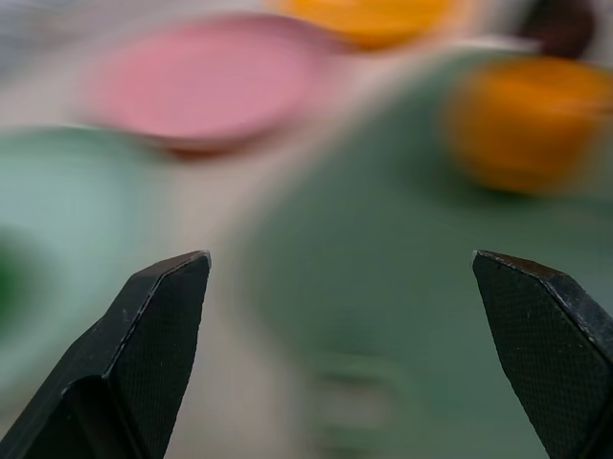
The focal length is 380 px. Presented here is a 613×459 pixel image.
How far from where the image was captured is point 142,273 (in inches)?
2.98

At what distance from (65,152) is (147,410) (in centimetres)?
24.1

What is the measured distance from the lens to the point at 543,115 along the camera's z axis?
164mm

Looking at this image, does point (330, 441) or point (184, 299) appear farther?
point (330, 441)

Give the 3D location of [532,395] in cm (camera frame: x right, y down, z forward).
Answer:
(4.5, 3.3, 7.5)

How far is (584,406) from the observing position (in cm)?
6.1

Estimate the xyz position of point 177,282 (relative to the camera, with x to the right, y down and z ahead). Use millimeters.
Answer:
(-27, 11, 80)

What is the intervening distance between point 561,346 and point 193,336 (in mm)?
74

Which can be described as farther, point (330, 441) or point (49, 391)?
point (330, 441)

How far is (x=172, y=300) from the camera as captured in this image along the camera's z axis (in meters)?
0.077

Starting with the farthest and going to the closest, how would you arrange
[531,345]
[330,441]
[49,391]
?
[330,441] → [531,345] → [49,391]

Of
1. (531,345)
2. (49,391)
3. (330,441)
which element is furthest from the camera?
(330,441)

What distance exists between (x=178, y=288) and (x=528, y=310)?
0.072 metres

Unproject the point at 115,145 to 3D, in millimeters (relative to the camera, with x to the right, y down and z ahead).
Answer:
(-123, -55, 241)

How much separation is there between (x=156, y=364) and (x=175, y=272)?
0.76 inches

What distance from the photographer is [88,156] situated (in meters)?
0.243

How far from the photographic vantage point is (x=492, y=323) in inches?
3.59

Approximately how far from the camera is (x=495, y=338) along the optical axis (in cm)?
9.0

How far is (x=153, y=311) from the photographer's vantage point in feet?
0.224

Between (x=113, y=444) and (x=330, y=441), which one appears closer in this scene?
(x=113, y=444)

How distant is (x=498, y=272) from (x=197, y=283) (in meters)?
0.071

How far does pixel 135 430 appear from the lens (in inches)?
2.39
